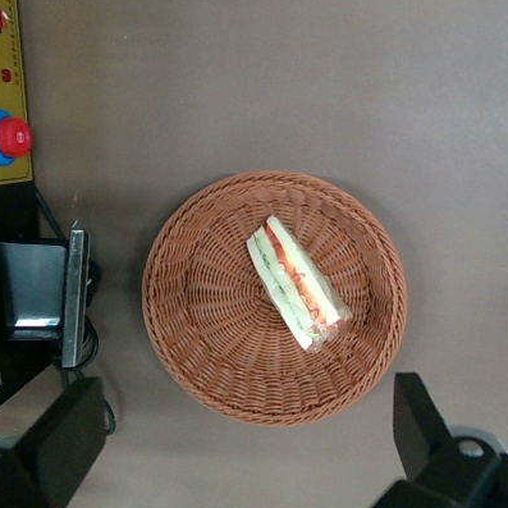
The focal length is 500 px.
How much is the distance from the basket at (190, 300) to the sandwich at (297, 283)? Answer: ~16.6 centimeters
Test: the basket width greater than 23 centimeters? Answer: Yes
